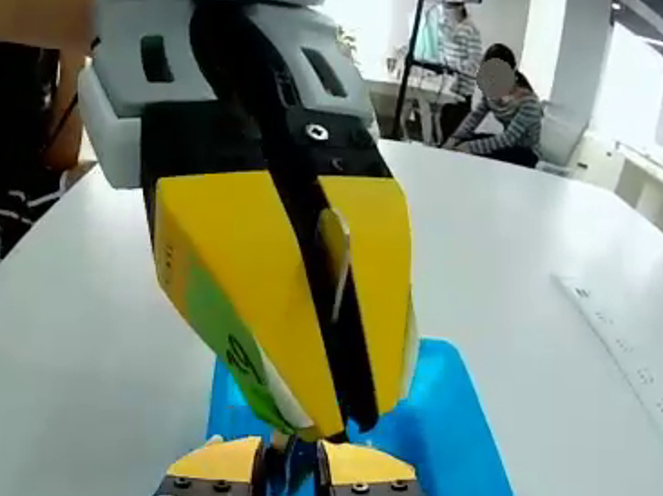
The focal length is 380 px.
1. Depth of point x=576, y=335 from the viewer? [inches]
approximately 11.8 inches
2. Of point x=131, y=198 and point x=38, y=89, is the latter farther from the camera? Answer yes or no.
yes
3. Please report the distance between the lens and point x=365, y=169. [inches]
approximately 3.3 inches
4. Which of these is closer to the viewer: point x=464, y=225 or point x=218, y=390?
point x=218, y=390
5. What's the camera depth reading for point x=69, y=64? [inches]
approximately 20.2 inches
